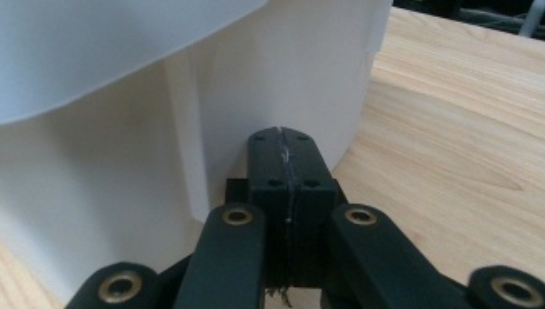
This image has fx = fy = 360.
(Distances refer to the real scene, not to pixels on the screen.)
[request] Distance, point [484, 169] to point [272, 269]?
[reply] 16.3 cm.
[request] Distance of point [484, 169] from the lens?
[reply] 20.1 cm.
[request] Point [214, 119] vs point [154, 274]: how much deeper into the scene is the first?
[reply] 2.4 cm.
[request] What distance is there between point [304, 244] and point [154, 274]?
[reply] 3.5 cm.
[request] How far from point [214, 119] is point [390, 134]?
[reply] 16.0 cm.
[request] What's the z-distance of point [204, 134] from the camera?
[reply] 8.3 cm.
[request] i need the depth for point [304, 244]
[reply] 8.2 cm.
